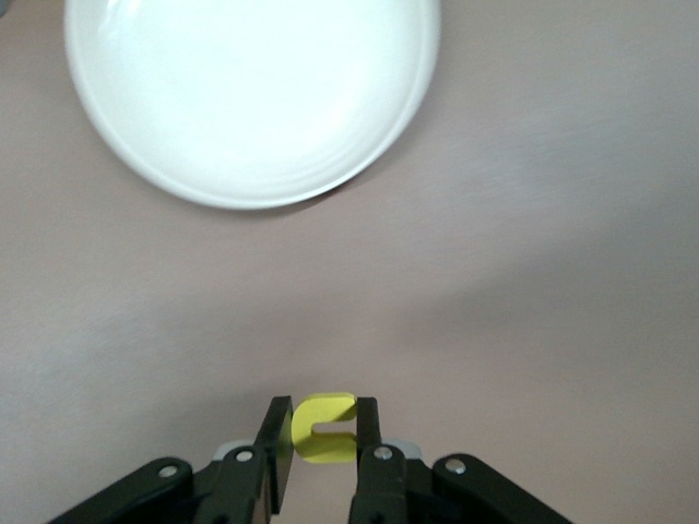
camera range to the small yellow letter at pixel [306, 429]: 5.8 in.
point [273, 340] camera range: 10.0 in.
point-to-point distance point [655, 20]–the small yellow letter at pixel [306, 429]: 12.1 in.
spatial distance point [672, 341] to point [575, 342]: 2.4 in.
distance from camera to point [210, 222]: 10.0 in.
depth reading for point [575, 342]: 10.1 in.
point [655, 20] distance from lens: 10.0 in.
